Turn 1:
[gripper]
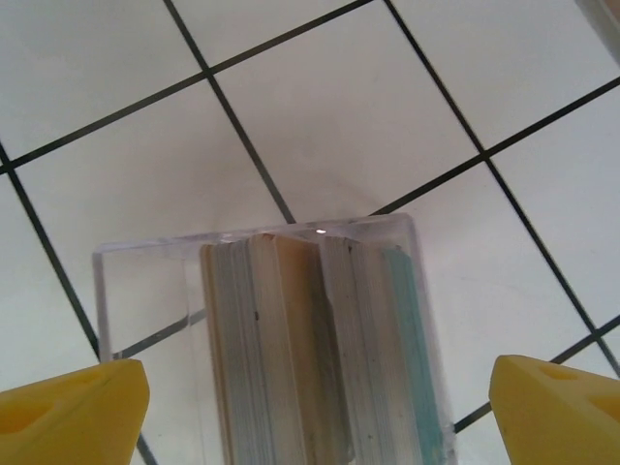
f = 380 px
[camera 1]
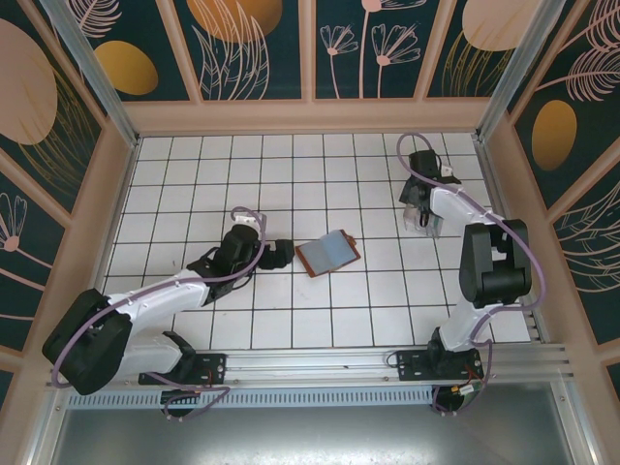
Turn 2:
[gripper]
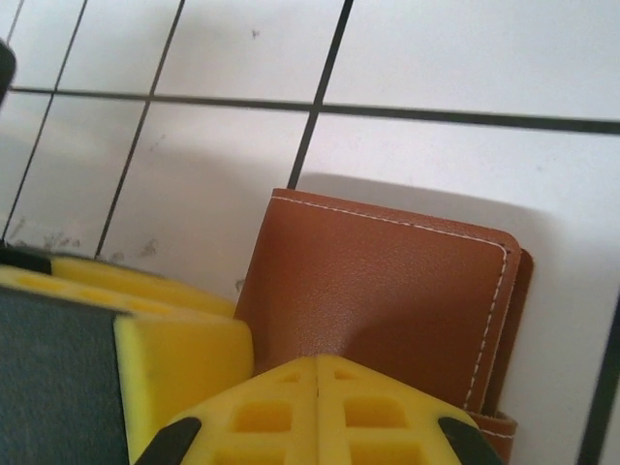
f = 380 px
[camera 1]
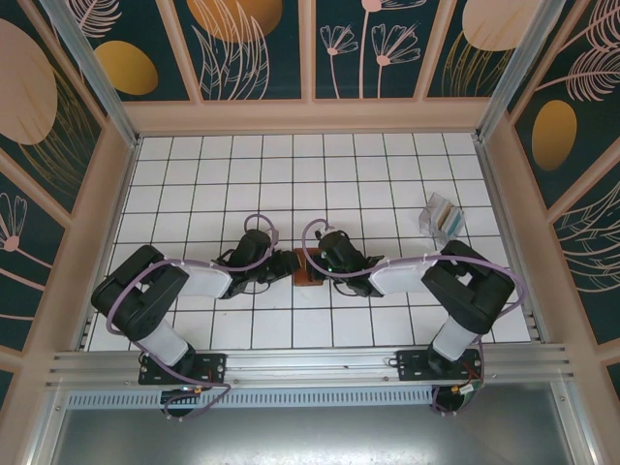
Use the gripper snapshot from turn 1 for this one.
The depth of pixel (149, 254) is 17.0cm.
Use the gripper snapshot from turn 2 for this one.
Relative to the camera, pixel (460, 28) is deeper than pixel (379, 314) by 2.3cm.
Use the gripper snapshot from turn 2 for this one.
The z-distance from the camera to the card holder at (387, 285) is 9.6cm.
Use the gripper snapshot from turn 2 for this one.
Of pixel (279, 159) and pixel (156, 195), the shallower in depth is pixel (279, 159).
